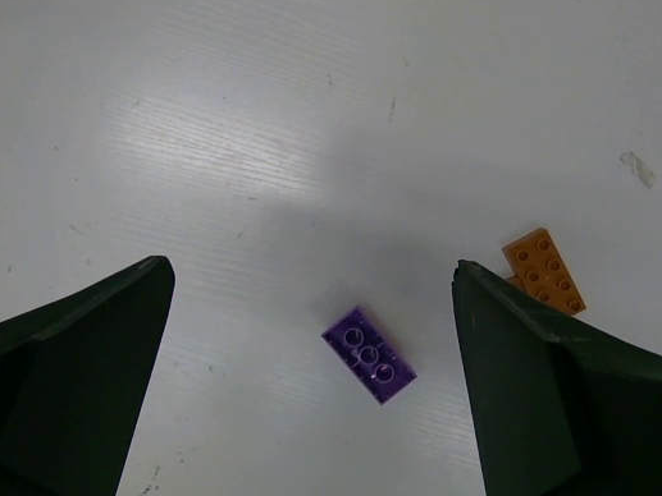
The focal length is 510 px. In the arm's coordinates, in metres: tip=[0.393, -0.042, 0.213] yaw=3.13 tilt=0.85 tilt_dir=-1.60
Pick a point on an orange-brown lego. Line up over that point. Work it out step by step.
Orange-brown lego: pixel (534, 257)
Where the gripper would land: (312, 227)
Offset right in the picture ≈ 0.151 m
Offset up in the picture ≈ -0.018 m
Picture right, in the arm's axes = (cos(yaw), sin(yaw)) = (cos(3.13), sin(3.13)) = (-1.000, 0.012)
Picture up, in the arm's axes = (-sin(yaw), cos(yaw)) = (-0.012, -1.000)
Move = offset right * picture right + offset up * picture up = 0.151 * (-1.000, 0.012) + (-0.018) * (-0.012, -1.000) = (-0.151, 0.020) m
Goal = tip + move = (0.393, -0.042) + (-0.151, 0.020) = (0.242, -0.022) m
Distance to move = sqrt((-0.151)^2 + 0.020^2) = 0.152 m
Lined up before moving (within 0.02 m)? 0.152 >= 0.02, so no
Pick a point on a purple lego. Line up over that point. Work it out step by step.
Purple lego: pixel (352, 336)
Where the gripper would land: (312, 227)
Offset right in the picture ≈ 0.028 m
Offset up in the picture ≈ -0.072 m
Picture right, in the arm's axes = (cos(yaw), sin(yaw)) = (cos(3.13), sin(3.13)) = (-1.000, 0.012)
Picture up, in the arm's axes = (-sin(yaw), cos(yaw)) = (-0.012, -1.000)
Move = offset right * picture right + offset up * picture up = 0.028 * (-1.000, 0.012) + (-0.072) * (-0.012, -1.000) = (-0.027, 0.072) m
Goal = tip + move = (0.393, -0.042) + (-0.027, 0.072) = (0.366, 0.030) m
Distance to move = sqrt((-0.027)^2 + 0.072^2) = 0.077 m
Lined up before moving (within 0.02 m)? 0.077 >= 0.02, so no
